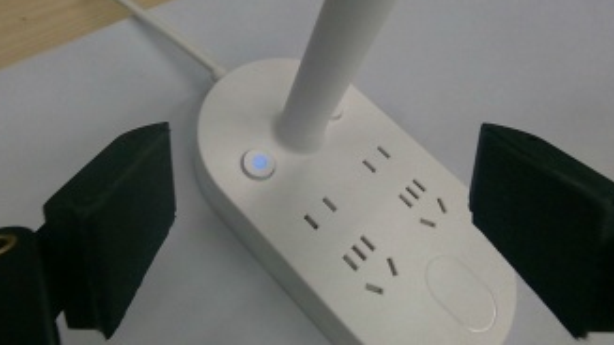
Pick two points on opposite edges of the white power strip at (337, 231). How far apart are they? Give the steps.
True size ≈ 10.1 cm
Opposite edges: (280, 283), (427, 152)
Apparent size = sqrt((427 - 280)^2 + (283 - 152)^2) = 197 px
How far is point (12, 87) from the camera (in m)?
0.220
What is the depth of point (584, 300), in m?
0.068
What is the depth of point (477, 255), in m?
0.192
